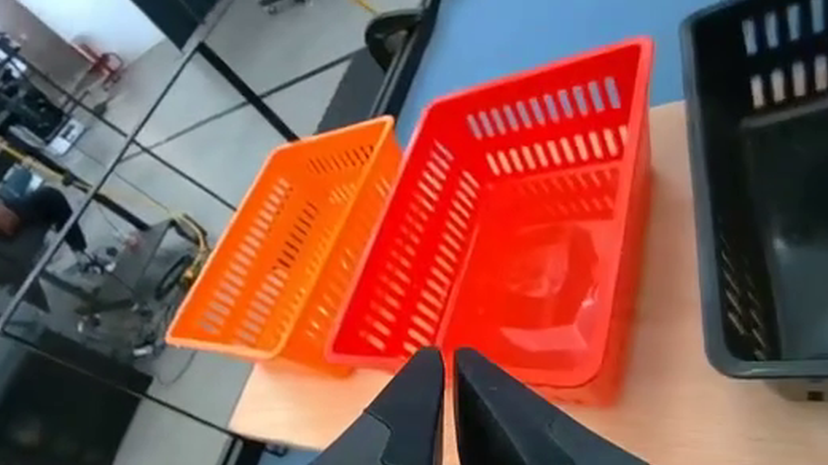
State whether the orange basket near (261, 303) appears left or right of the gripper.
Left.

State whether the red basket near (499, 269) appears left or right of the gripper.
Right.

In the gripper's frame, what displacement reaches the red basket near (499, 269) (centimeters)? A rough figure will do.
Right 4 cm, down 3 cm, forward 15 cm.

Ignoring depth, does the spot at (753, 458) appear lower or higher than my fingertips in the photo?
Lower.

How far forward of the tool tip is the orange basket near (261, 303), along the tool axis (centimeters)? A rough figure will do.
21 cm.

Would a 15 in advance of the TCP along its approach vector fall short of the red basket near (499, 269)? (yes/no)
No.

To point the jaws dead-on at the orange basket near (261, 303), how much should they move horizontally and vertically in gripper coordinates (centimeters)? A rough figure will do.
Left 10 cm, down 7 cm.

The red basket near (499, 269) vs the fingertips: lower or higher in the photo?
Higher.

